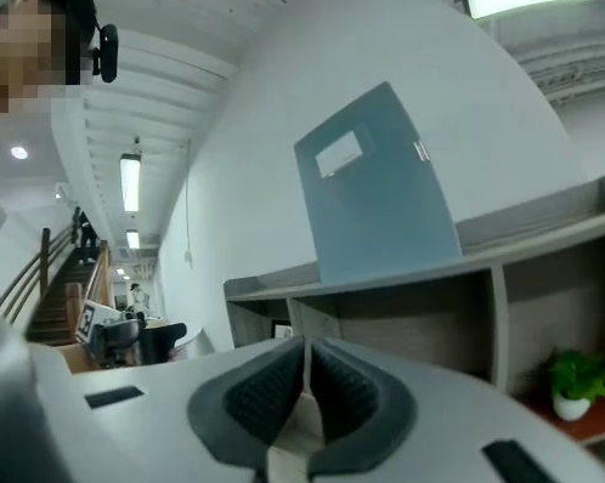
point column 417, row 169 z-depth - 22.9 cm
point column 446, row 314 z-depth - 25.8 cm
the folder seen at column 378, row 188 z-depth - 27.0 cm
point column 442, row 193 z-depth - 20.8 cm
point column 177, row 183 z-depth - 206.6 cm
